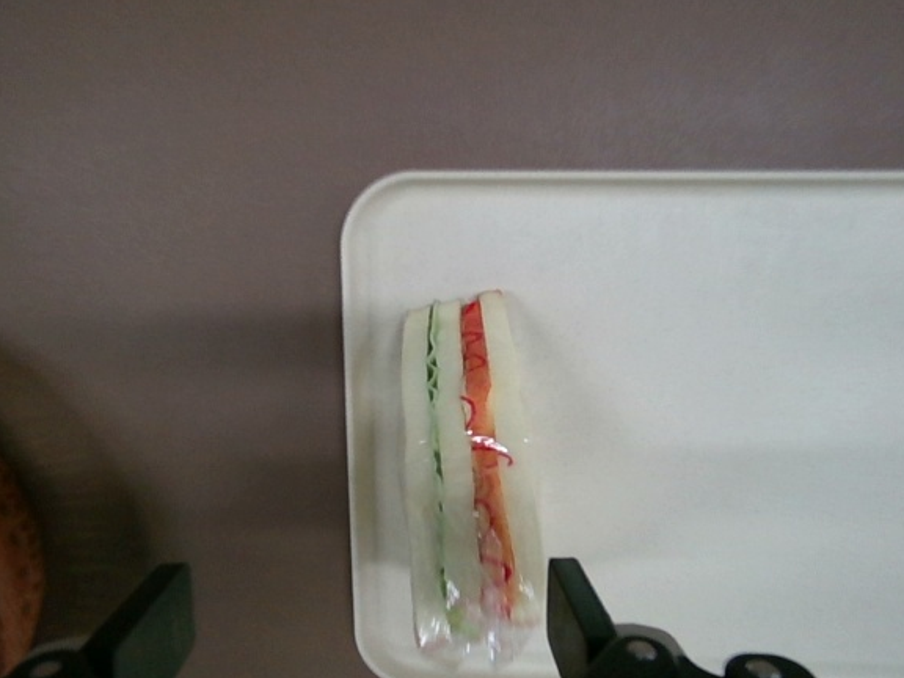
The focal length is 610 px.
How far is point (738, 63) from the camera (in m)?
0.267
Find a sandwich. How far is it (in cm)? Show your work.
Location: (470, 477)
Edges: (403, 485), (533, 475)
Apparent span = √((533 − 403)² + (485 − 475)²) = 130 px
Real span ≈ 5.3 cm
Depth = focal length × real span ÷ apparent span = 610 × 5.3 ÷ 130 = 24.9 cm
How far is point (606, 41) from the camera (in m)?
0.270
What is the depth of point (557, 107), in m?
0.276
